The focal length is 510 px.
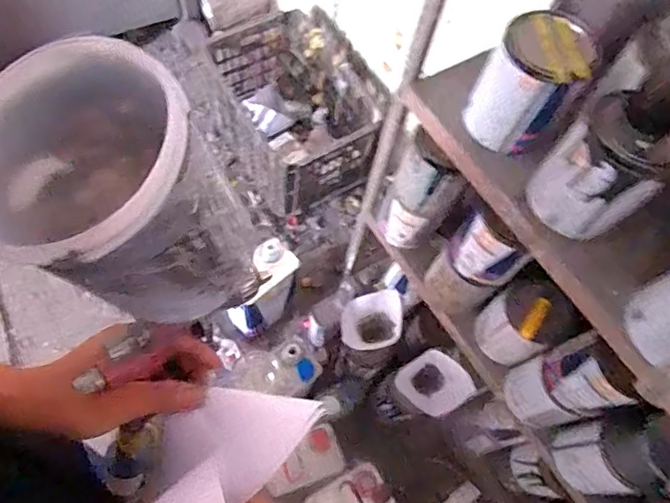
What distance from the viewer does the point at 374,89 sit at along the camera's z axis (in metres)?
1.50

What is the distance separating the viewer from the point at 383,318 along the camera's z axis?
1049 millimetres

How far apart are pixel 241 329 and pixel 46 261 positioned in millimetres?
1189

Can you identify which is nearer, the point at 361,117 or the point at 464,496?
the point at 464,496

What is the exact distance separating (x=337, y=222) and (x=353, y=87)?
15.66 inches

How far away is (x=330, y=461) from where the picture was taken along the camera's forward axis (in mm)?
1114

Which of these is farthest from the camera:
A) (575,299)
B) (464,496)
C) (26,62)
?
(464,496)

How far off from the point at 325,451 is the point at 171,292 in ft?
3.30

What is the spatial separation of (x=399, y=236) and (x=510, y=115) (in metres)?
0.37

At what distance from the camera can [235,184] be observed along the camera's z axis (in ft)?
5.09

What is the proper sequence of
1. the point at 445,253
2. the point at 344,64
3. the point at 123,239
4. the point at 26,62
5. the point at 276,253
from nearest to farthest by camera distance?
the point at 123,239 < the point at 26,62 < the point at 445,253 < the point at 276,253 < the point at 344,64

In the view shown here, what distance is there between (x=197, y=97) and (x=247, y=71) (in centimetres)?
18.4

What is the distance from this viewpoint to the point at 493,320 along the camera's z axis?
869 millimetres

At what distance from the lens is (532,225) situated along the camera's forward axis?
643mm

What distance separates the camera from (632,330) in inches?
22.38

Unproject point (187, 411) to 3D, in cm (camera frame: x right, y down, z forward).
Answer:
(-10.7, 11.6, 35.4)

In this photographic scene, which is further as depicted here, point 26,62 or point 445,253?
point 445,253

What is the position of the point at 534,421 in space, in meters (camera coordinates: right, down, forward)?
(0.327, 0.282, 0.857)

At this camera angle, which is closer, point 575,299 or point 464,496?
point 575,299

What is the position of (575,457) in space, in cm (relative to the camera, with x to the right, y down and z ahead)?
(37.2, 32.2, 80.9)

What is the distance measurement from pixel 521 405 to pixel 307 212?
0.87m

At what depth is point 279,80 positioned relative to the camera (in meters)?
1.70

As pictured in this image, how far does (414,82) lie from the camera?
71.4cm
